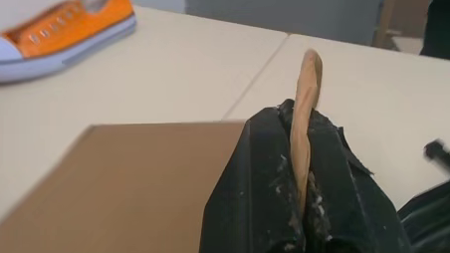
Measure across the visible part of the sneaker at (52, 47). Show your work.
Physical size: about 8.0 cm
Edge pixels: (38, 16), (63, 68)
Size in pixels = sqrt((63 - 38)^2 + (68 - 16)^2) = 58 px
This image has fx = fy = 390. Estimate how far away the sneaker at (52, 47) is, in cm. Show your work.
Depth = focal length * physical size / size in pixels = 390 * 8.0 / 58 = 53.8 cm
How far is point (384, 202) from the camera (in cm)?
6.2
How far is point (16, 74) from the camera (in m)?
0.501
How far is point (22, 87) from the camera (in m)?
0.512
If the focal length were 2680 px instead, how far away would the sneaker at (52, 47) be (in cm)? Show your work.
Depth = focal length * physical size / size in pixels = 2680 * 8.0 / 58 = 369.7 cm
